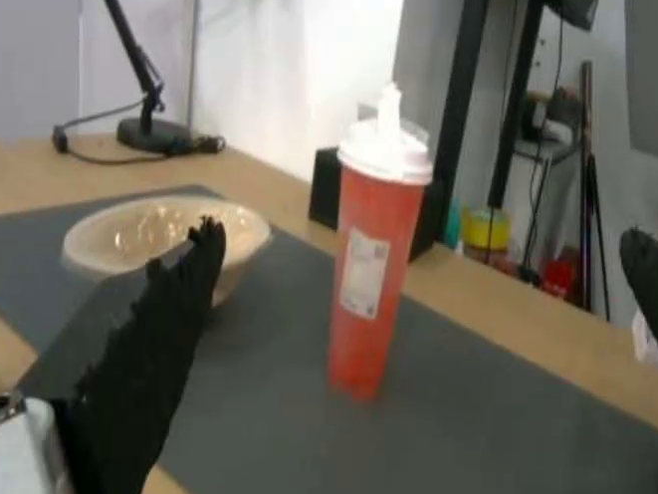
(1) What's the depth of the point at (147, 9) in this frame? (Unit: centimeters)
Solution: 123.7 cm
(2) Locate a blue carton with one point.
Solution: not in frame
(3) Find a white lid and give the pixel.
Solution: (385, 149)
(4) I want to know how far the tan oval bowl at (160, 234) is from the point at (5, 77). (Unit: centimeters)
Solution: 97.5 cm
